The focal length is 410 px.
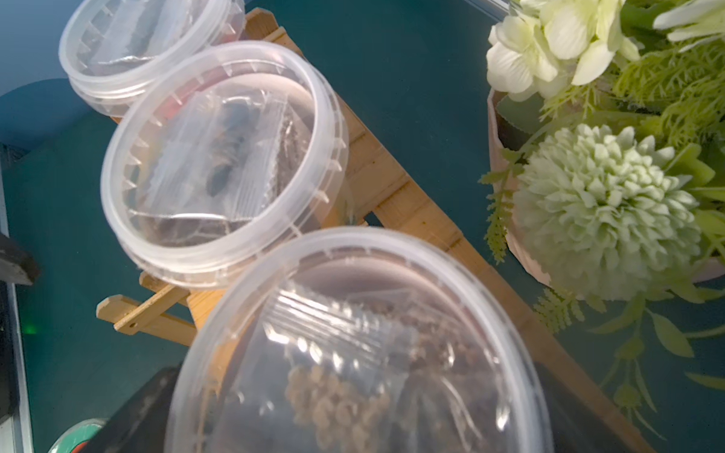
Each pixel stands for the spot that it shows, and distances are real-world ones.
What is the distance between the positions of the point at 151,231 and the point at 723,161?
0.676ft

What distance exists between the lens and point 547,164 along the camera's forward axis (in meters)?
0.17

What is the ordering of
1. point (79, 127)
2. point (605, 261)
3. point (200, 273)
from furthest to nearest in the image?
point (79, 127) → point (605, 261) → point (200, 273)

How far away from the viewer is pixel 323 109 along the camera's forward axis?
10.4cm

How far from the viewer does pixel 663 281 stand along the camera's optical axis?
15.7cm

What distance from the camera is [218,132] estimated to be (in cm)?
11.4

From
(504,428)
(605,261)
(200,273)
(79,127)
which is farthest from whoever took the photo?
(79,127)

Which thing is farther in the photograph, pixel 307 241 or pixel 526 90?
pixel 526 90

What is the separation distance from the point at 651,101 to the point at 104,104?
206 millimetres

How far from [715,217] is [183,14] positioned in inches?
7.74

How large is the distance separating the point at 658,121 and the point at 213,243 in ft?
0.56

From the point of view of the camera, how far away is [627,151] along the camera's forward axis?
0.15 metres

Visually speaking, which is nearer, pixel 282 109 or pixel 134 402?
pixel 134 402

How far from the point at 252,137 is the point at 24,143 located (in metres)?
0.77

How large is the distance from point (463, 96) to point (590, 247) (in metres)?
0.39

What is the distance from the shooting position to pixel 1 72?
0.55 meters

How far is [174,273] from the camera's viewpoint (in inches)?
3.91

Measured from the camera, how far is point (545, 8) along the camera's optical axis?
15.8 cm

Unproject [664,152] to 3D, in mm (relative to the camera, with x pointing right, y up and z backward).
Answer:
(112, 27, -154)

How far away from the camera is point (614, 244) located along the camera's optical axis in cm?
15.0

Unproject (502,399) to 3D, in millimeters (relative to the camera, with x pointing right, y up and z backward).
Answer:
(24, -27, -76)

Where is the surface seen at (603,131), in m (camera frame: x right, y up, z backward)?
(0.098, 0.037, -0.166)
